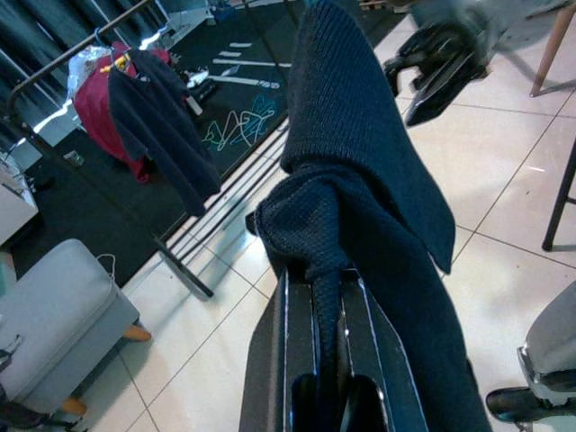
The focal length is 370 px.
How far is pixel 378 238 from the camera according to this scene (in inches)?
4.04

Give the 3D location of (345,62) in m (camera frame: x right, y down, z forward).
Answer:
(0.016, -0.043, 0.103)

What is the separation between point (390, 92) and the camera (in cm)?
11.9

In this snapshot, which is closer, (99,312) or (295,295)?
(295,295)

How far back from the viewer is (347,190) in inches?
3.66

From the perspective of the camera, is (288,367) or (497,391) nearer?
(288,367)

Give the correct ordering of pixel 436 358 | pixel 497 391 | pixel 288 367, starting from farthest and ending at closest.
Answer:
pixel 497 391 → pixel 436 358 → pixel 288 367

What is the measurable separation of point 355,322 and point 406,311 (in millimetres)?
47

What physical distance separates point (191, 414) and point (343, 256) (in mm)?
1146

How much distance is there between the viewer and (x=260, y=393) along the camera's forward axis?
0.07 meters

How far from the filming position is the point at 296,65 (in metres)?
0.11

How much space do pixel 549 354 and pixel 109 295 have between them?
42.80 inches

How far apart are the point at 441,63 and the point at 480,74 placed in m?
0.03

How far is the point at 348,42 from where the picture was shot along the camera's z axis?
0.344 ft

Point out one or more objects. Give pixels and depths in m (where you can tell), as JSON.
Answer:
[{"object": "fabric", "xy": [361, 162], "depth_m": 0.098}, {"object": "clothes rail", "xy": [59, 61]}]

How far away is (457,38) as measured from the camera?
280 mm

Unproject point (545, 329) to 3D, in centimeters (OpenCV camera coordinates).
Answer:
(36.5, 16.3, 51.4)

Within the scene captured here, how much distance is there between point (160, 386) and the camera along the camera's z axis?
1129mm
